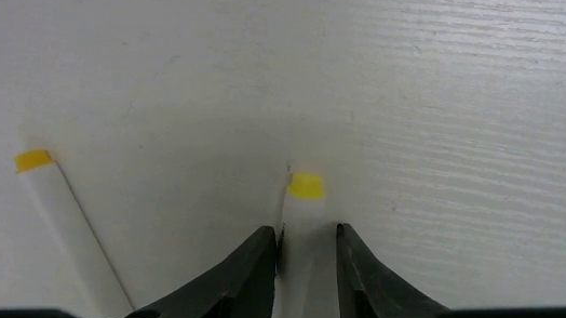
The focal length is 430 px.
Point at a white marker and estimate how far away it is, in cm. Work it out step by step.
Position in the image: (41, 175)
Endpoints: (57, 243), (90, 226)
Size in pixels = sqrt((90 - 57)^2 + (243 - 226)^2) = 37 px
Actual size: about 1.4 cm
Depth = focal length * actual size / size in pixels = 430 * 1.4 / 37 = 16.3 cm
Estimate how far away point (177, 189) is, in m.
0.152
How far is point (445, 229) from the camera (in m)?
0.146
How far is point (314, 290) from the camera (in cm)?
15.4
